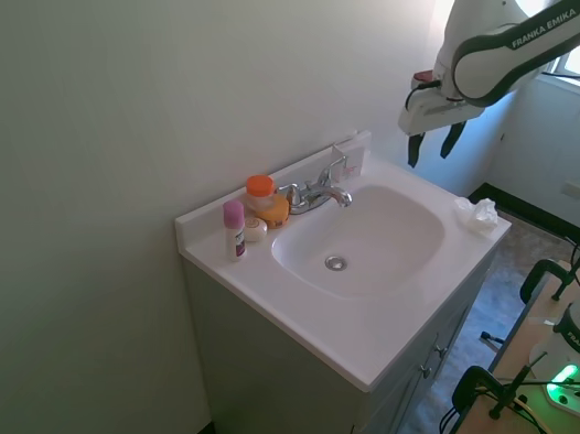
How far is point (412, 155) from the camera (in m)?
0.898
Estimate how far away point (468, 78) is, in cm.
64.2
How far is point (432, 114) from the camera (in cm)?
81.1
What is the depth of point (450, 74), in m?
0.753
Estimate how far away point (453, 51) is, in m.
0.729
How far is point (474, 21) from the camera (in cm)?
68.2
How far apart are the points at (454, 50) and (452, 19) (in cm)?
4.6
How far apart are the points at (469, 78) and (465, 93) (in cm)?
2.4
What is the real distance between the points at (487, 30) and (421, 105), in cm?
15.3
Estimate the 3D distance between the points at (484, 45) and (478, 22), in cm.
9.9
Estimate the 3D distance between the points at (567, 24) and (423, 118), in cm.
29.7
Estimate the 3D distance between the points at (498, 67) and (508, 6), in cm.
13.1
